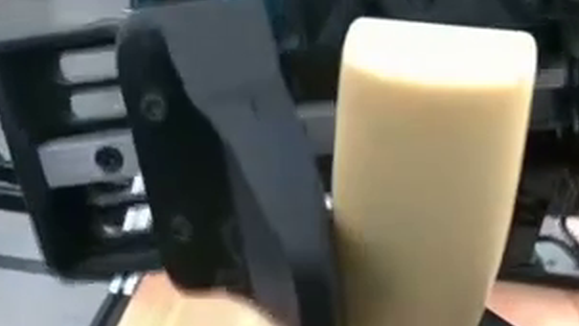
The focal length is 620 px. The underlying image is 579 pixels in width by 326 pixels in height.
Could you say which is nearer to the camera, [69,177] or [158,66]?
[158,66]

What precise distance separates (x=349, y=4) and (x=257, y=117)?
0.211 feet

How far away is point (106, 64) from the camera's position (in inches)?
6.03

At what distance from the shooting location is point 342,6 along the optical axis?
15.1 centimetres

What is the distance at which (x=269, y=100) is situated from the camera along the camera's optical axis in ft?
0.337

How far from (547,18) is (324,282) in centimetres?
9.8

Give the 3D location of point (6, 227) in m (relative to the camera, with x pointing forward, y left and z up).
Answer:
(2.247, 0.987, -0.229)

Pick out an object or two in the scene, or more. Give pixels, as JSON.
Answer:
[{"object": "yellow-handled utensil", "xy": [430, 198]}]

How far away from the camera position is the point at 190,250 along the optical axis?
0.136 m

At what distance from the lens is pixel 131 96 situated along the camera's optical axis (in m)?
0.128

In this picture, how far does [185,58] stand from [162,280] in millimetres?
469

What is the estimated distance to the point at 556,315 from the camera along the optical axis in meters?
0.576

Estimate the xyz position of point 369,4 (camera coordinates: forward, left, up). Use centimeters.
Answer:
(15.0, -1.9, 3.7)

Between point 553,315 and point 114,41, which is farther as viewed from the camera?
point 553,315

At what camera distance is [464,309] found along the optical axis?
0.078m

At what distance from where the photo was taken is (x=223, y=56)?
11.6cm

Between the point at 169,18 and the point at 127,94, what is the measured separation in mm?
17
